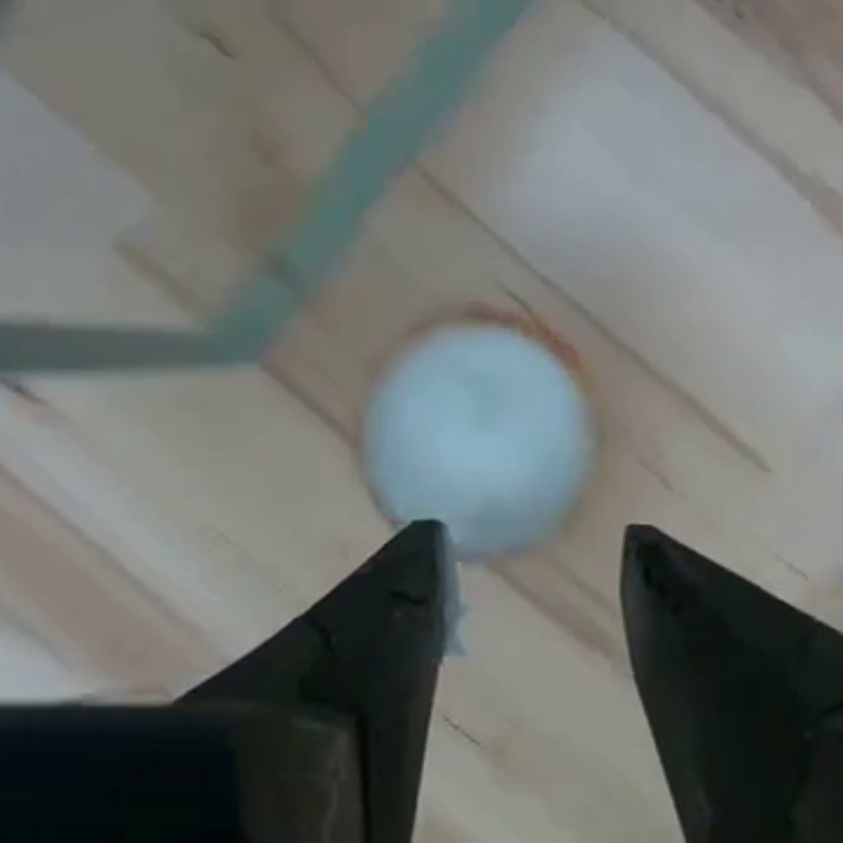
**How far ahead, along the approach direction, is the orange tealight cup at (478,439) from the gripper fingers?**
The approach depth from the fingertips to the orange tealight cup at (478,439) is about 74 millimetres.

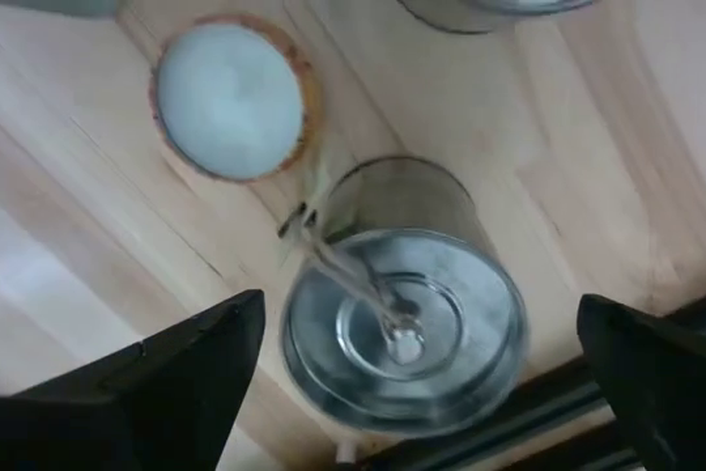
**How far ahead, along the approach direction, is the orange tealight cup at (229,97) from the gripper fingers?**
The approach depth from the fingertips to the orange tealight cup at (229,97) is about 72 millimetres.

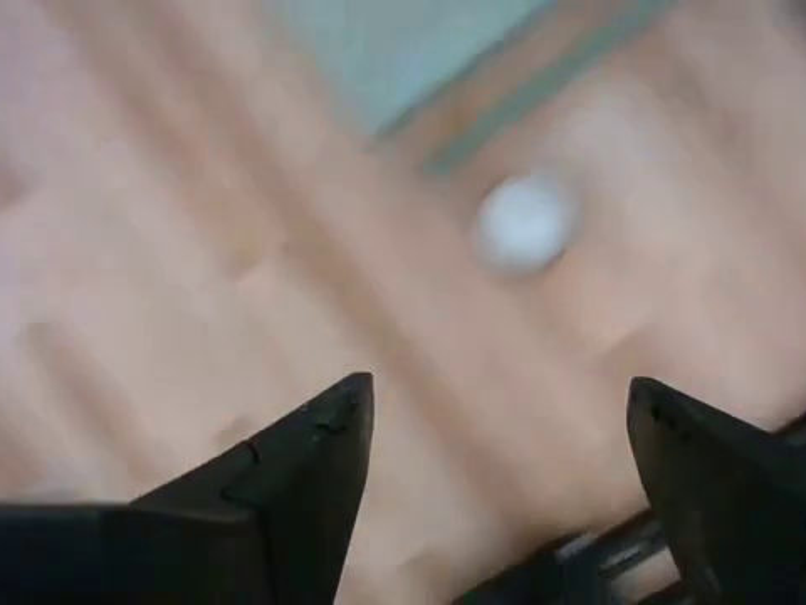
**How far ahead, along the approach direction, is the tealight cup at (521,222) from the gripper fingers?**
The approach depth from the fingertips to the tealight cup at (521,222) is about 235 millimetres.

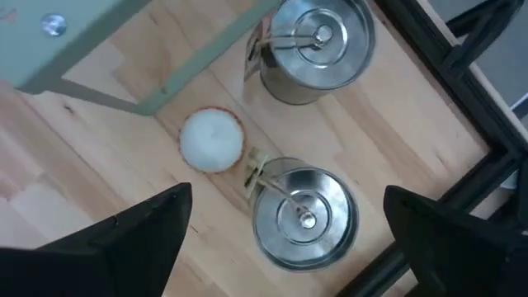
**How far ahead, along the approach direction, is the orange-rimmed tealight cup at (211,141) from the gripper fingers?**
The approach depth from the fingertips to the orange-rimmed tealight cup at (211,141) is about 130 millimetres.

